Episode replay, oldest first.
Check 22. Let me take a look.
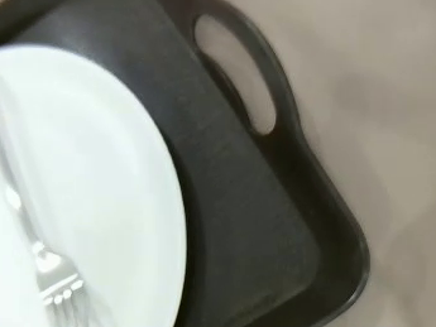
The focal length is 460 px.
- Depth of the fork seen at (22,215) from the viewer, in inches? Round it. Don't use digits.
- Ten inches
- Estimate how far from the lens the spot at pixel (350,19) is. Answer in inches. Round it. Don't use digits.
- Eleven inches
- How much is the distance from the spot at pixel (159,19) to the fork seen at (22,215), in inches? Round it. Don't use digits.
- Six inches
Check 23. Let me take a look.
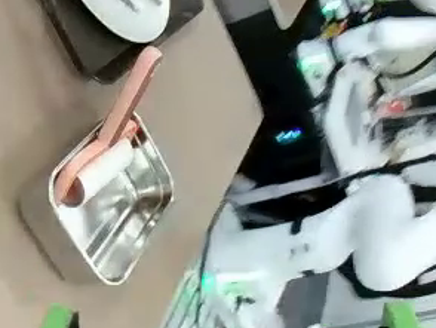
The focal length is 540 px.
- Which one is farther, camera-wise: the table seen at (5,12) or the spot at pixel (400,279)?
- The spot at pixel (400,279)
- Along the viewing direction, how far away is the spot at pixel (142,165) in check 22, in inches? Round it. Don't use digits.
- Ten inches
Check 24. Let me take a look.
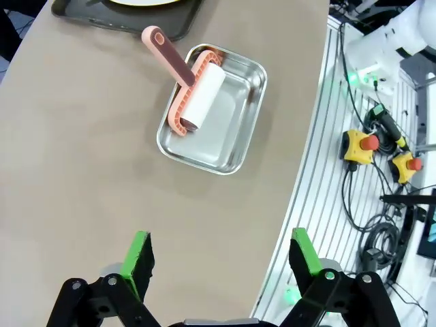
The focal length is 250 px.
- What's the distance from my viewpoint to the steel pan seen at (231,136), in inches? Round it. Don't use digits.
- Sixteen inches
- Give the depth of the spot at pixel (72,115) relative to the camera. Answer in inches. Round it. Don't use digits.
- Fourteen inches
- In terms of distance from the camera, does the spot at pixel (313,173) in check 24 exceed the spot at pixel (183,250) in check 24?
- Yes
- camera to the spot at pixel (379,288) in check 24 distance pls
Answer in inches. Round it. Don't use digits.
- Three inches
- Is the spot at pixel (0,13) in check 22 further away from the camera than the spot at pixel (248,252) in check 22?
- Yes
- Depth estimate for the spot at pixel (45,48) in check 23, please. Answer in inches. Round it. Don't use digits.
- Twenty-two inches
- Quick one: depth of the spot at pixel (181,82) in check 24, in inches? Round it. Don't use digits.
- Thirteen inches
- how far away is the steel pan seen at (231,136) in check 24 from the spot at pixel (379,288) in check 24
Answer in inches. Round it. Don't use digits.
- Thirteen inches
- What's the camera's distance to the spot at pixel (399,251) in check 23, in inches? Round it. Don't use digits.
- Thirty-three inches
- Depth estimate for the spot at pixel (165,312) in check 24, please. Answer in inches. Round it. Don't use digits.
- Fifteen inches
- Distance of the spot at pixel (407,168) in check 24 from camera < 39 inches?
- Yes
